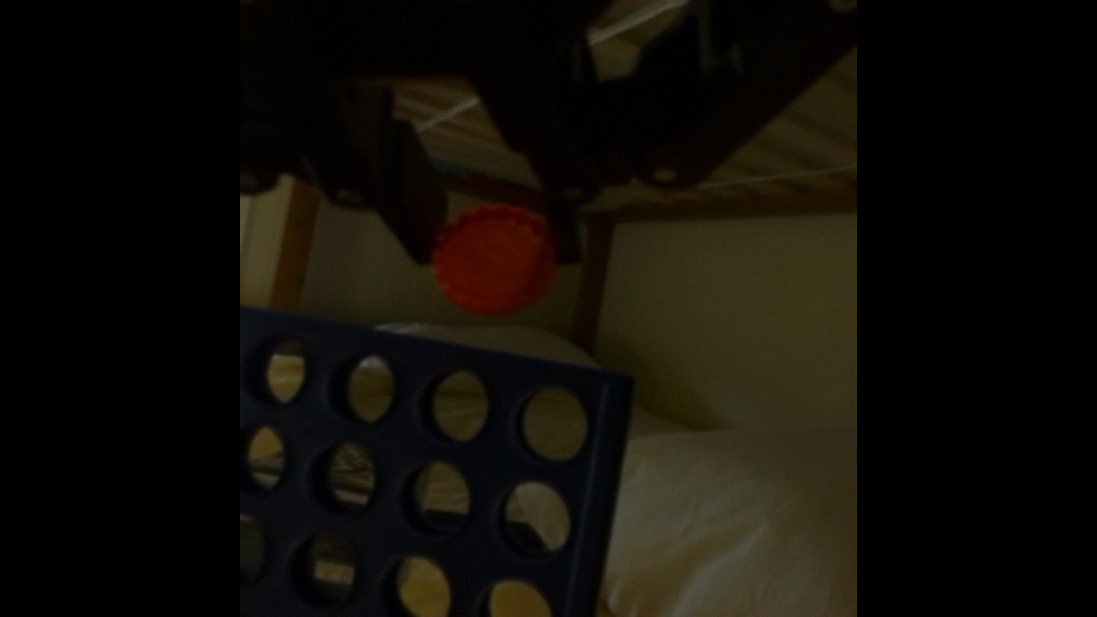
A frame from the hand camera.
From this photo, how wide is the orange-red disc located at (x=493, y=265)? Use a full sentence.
For the orange-red disc located at (x=493, y=265), the width is 3.1 centimetres.
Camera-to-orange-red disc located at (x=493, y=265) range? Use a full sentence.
Seen from the camera, the orange-red disc located at (x=493, y=265) lies at a depth of 15.8 centimetres.
